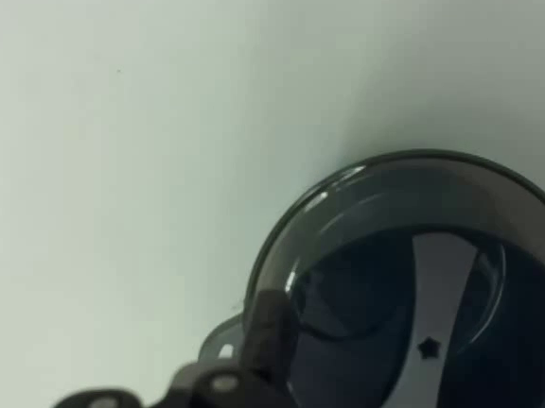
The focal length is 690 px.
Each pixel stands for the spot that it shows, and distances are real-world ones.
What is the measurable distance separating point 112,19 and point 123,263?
0.103 meters

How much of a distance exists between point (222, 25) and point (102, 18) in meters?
0.046

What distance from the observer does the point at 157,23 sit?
27.3 centimetres

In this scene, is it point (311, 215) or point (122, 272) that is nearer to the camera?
point (311, 215)

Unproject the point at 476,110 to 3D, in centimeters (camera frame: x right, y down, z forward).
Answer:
(8.2, -3.8, 27.4)

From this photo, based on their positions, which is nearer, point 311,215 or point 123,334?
point 311,215

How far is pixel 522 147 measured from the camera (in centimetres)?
27.7

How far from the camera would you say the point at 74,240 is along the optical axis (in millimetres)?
307

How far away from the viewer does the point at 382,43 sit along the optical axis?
0.881 feet

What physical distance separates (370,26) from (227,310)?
0.138 meters

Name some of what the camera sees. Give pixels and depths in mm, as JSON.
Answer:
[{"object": "lid", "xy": [430, 298], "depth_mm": 200}]

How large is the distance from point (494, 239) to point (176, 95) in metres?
0.141

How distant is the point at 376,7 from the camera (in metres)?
0.264

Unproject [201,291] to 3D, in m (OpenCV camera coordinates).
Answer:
(-0.031, 0.039, 0.311)

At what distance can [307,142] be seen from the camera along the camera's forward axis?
284 mm

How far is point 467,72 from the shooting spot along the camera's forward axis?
26.9 cm

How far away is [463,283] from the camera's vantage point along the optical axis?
20.0 centimetres

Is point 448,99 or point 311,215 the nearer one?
point 311,215
